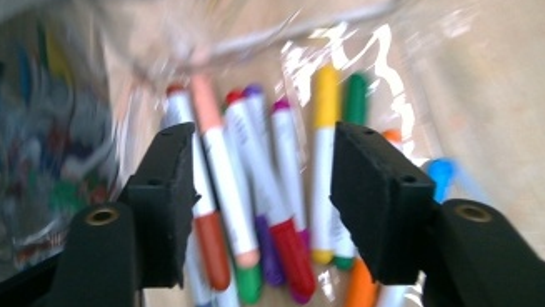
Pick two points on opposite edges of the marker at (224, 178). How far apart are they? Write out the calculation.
Actual size ≈ 13.9 cm
Endpoints: (194, 75), (250, 267)
Size in pixels = √((250 - 194)² + (267 - 75)²) = 200 px
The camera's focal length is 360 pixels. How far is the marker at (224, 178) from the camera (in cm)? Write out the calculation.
Depth = focal length × actual size / size in pixels = 360 × 13.9 / 200 = 25.0 cm
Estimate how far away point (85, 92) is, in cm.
27.6
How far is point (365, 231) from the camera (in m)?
0.084
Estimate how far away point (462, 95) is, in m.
0.264
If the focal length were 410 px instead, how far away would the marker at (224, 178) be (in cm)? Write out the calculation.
Depth = focal length × actual size / size in pixels = 410 × 13.9 / 200 = 28.5 cm
